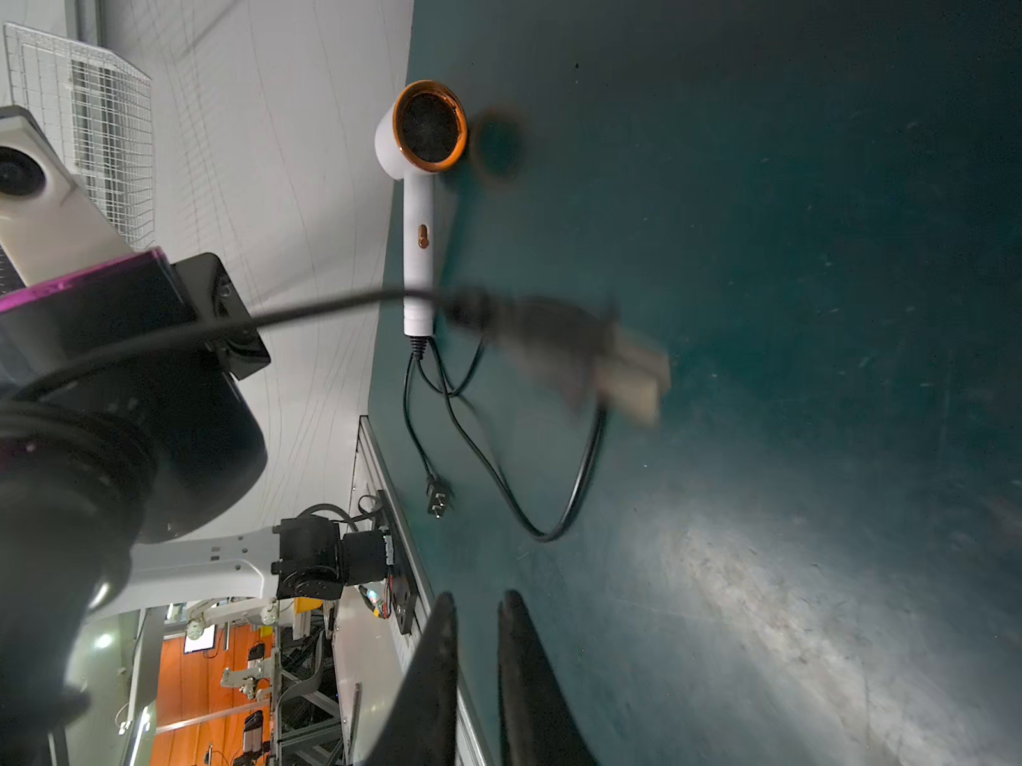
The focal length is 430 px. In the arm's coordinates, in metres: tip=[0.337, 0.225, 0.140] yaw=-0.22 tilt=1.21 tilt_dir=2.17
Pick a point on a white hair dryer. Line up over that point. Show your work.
White hair dryer: pixel (424, 126)
Where the gripper would land: (804, 568)
Offset right in the image ≈ -0.259 m
Offset up in the image ≈ 0.351 m
Image right, in the arm's axes = (cos(yaw), sin(yaw)) = (cos(-0.22), sin(-0.22)) = (0.976, -0.218)
Image up, in the arm's axes = (-sin(yaw), cos(yaw)) = (0.218, 0.976)
Move = offset right * image right + offset up * image up = -0.259 * (0.976, -0.218) + 0.351 * (0.218, 0.976) = (-0.176, 0.399) m
Goal = tip + move = (0.337, 0.225) + (-0.176, 0.399) = (0.161, 0.624) m
Distance to move = sqrt((-0.176)^2 + 0.399^2) = 0.436 m
Already lined up (within 0.02 m)? 0.436 >= 0.02, so no
